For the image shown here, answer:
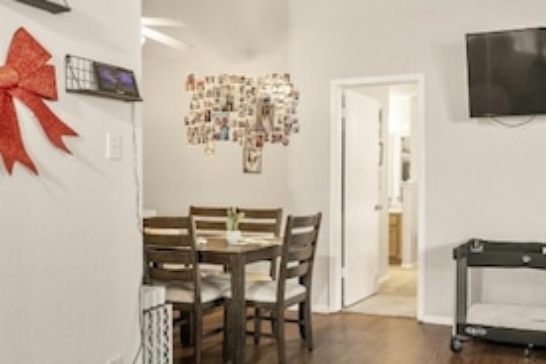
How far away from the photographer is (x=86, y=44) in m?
2.46

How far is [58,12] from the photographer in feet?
7.69

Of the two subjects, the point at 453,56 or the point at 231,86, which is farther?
the point at 231,86

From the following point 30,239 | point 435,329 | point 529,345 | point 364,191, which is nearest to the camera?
point 30,239

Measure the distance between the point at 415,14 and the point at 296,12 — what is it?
1099 millimetres

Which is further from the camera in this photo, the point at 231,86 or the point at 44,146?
the point at 231,86

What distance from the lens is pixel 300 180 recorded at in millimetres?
5094

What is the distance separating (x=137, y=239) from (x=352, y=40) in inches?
114

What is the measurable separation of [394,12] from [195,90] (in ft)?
6.58

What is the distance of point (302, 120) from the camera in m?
5.10

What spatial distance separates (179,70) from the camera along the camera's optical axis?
5684 mm

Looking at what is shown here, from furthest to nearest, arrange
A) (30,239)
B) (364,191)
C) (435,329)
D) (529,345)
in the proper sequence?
(364,191), (435,329), (529,345), (30,239)

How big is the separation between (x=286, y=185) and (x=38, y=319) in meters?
3.10

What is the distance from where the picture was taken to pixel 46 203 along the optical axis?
2.29 meters

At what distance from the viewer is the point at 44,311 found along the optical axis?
2282 millimetres

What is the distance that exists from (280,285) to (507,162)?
199cm

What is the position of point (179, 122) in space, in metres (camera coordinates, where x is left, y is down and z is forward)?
(0.83, -0.56, 5.68)

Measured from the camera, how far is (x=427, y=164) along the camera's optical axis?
176 inches

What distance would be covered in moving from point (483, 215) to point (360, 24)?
75.1 inches

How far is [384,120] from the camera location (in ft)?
21.2

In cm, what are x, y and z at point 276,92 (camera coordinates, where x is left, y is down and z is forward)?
(-7, -80, 521)

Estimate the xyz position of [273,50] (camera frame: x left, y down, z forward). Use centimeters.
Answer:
(-4, -117, 524)
